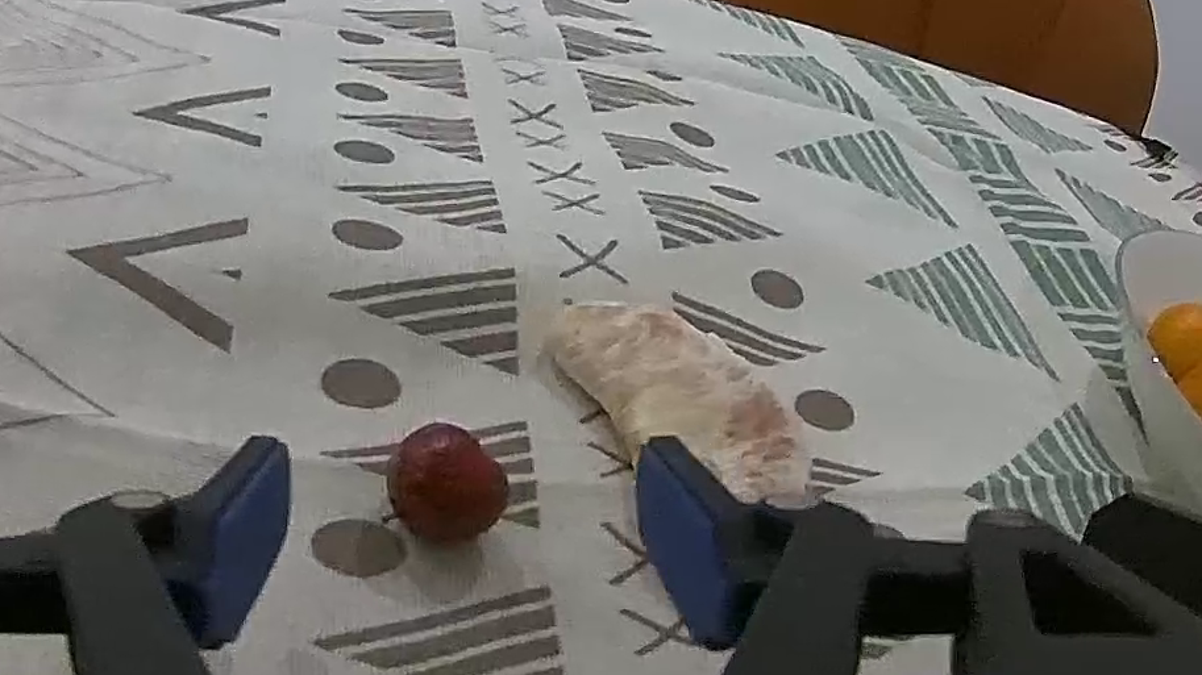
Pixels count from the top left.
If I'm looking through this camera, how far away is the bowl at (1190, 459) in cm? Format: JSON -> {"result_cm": 22.9}
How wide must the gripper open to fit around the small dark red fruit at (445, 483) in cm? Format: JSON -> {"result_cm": 2.2}
